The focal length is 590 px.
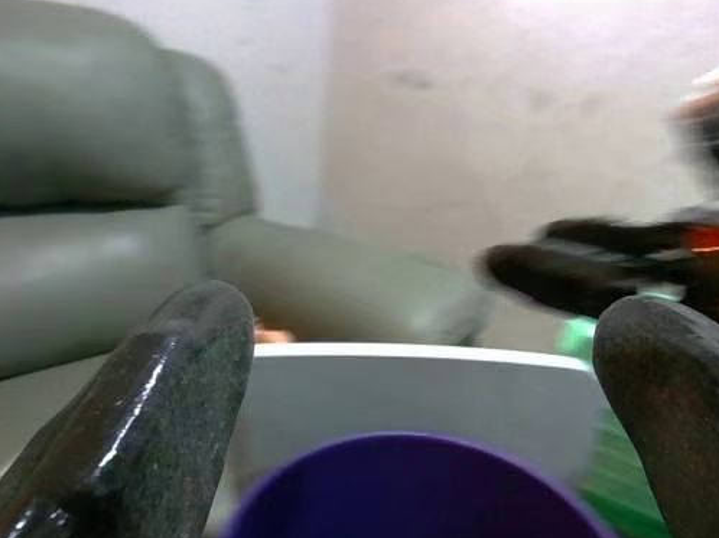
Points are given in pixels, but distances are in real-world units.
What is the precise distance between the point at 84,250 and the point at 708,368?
1029mm

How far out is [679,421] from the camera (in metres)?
0.076

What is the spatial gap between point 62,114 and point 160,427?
102.4 cm

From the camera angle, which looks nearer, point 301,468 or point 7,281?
point 301,468

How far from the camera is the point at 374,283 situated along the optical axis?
940 mm

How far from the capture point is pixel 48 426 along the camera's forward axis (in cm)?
6.7

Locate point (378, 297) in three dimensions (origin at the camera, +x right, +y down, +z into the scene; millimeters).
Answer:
(32, 46, 915)

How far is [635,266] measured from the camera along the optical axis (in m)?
0.225

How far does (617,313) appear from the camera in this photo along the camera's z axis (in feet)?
0.317

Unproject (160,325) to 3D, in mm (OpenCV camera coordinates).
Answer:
(-26, 7, 78)

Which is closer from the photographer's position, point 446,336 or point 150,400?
point 150,400

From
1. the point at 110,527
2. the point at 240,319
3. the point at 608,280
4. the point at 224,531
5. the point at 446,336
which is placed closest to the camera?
the point at 110,527

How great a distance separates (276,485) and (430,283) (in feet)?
1.744

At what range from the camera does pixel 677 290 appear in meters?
0.218

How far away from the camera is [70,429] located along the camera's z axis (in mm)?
61

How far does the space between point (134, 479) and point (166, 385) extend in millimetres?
11

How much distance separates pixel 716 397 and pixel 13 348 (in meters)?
1.012

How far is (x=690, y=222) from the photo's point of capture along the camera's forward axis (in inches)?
8.66

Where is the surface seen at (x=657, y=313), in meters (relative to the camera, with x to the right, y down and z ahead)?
(0.046, 0.007, 0.087)

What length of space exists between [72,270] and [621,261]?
3.006 feet

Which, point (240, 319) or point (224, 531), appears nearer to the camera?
point (240, 319)

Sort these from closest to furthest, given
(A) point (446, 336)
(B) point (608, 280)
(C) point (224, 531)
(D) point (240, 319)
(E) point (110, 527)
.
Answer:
(E) point (110, 527) → (D) point (240, 319) → (B) point (608, 280) → (C) point (224, 531) → (A) point (446, 336)

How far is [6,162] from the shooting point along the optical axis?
3.009ft
